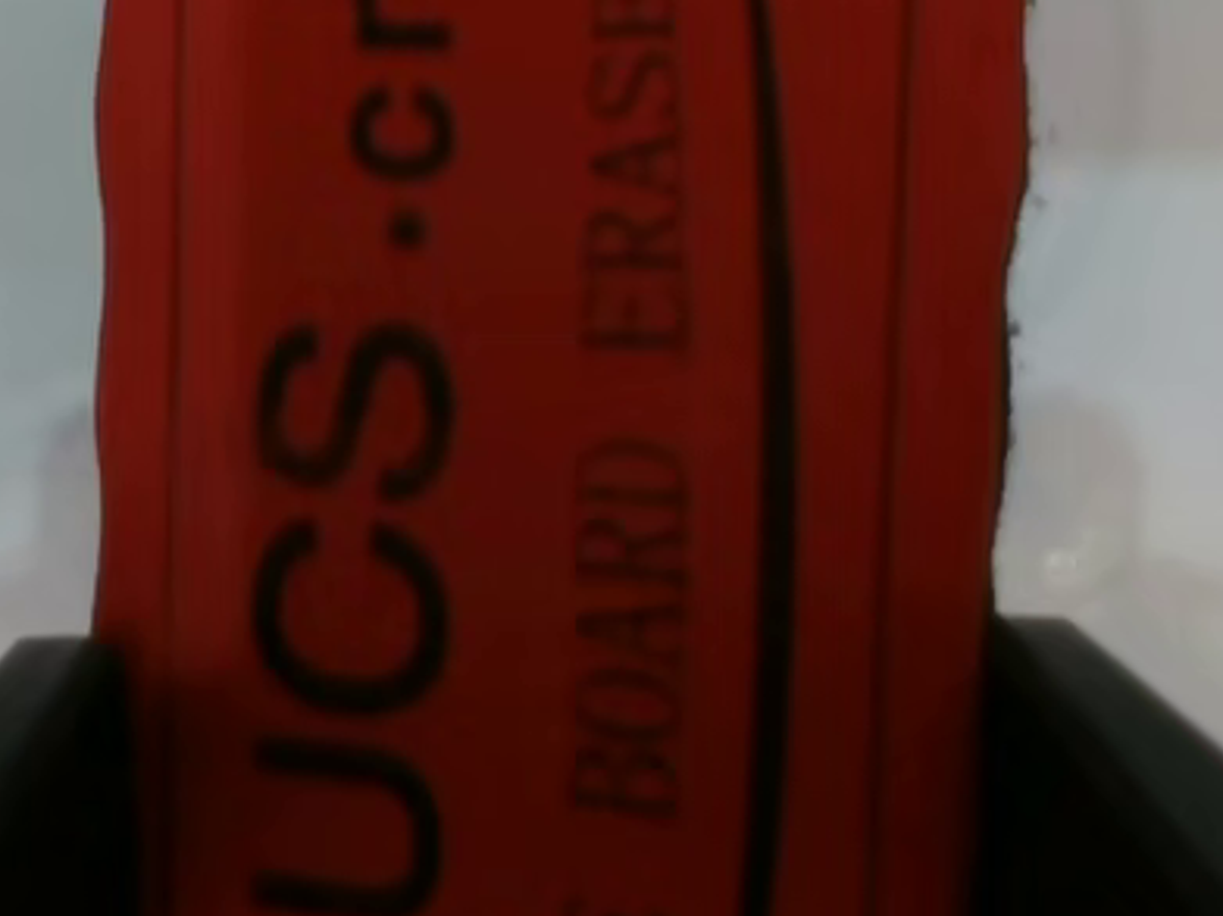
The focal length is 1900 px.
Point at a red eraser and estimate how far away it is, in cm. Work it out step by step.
Pixel: (561, 76)
Edge pixels: (108, 320), (1003, 328)
Apparent size = sqrt((1003 - 108)^2 + (328 - 320)^2) = 895 px
Physical size: about 4.8 cm
Distance from the camera = focal length * physical size / apparent size = 1900 * 4.8 / 895 = 10.2 cm
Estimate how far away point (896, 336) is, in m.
0.099
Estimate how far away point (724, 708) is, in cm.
10.1
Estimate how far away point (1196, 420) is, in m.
0.179
